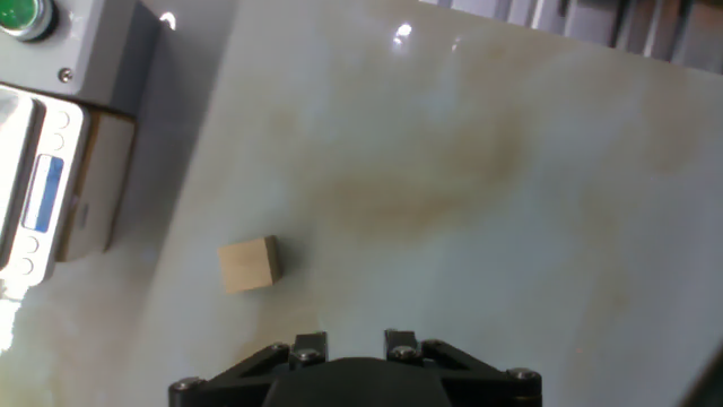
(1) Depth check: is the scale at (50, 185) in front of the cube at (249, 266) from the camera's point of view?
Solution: Yes.
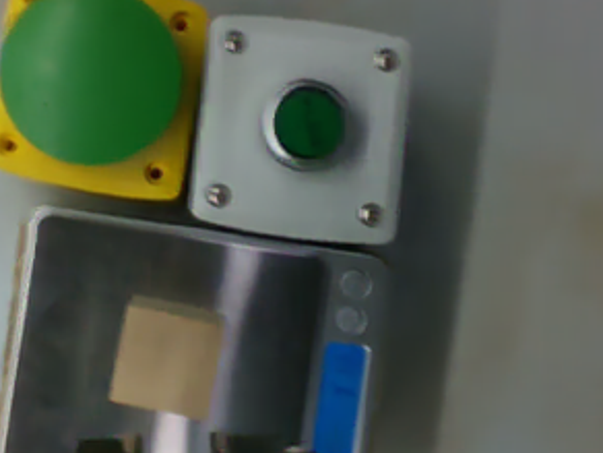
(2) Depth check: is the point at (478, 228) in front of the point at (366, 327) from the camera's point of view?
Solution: No.
